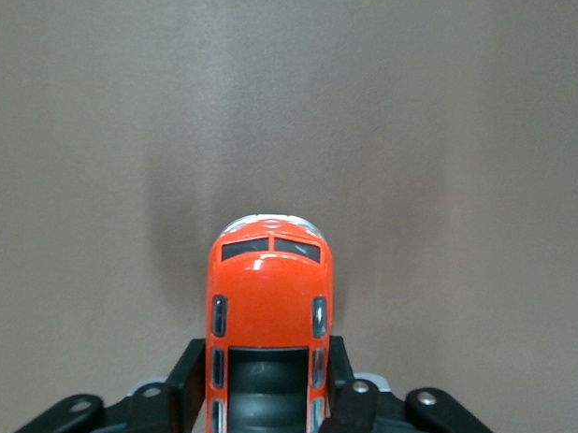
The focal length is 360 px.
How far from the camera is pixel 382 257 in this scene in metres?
0.169

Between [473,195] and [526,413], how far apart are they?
109mm

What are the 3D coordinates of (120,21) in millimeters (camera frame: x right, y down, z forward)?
(-75, -87, 161)

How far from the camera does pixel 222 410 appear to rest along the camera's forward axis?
0.121 metres

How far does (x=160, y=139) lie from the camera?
0.162 meters

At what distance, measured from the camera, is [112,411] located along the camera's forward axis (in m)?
0.112

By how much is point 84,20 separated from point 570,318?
10.48 inches

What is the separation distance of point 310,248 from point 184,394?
66mm

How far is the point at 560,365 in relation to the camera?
0.175 metres

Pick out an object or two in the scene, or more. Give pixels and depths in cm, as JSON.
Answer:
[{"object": "bus", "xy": [268, 304], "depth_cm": 12.2}]

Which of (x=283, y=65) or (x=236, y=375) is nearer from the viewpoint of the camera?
(x=236, y=375)

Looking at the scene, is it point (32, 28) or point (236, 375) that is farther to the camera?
point (32, 28)

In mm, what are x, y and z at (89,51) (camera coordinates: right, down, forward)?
(-88, -73, 160)

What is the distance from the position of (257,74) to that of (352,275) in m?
0.102

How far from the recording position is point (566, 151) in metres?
0.174

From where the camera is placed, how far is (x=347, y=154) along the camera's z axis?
0.167 metres

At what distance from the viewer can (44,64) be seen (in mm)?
159
